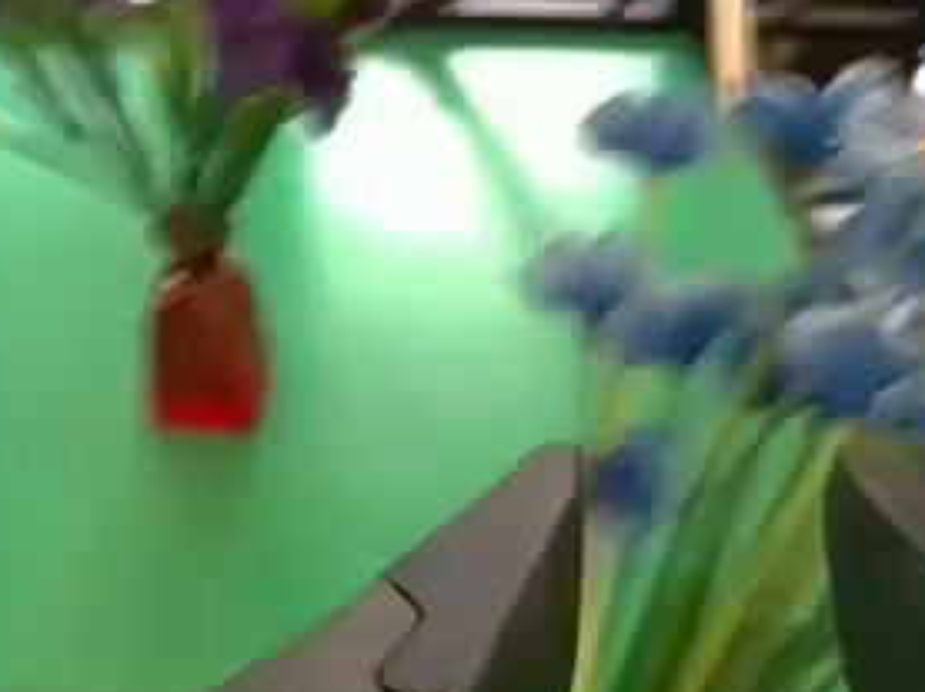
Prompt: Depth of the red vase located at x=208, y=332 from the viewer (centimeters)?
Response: About 49.0 cm from the camera.

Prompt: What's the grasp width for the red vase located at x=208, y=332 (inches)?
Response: Around 1.8 in, I'd say.

